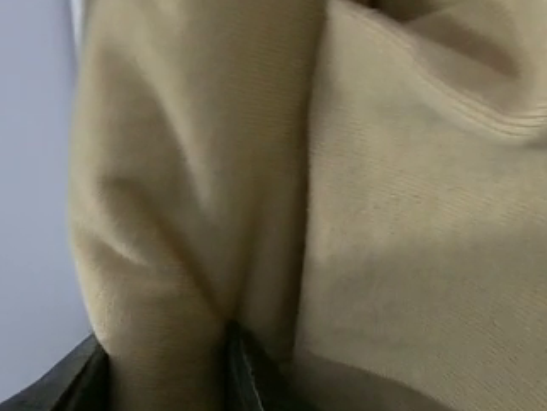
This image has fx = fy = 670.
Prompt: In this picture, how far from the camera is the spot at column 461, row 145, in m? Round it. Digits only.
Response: 0.10

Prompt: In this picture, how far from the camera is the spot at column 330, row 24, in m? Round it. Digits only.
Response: 0.12

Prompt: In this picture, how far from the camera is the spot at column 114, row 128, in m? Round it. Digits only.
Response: 0.12

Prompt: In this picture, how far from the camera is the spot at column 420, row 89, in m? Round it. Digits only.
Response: 0.10

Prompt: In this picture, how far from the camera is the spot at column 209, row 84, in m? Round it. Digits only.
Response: 0.12

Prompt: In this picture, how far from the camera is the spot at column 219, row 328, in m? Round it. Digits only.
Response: 0.13

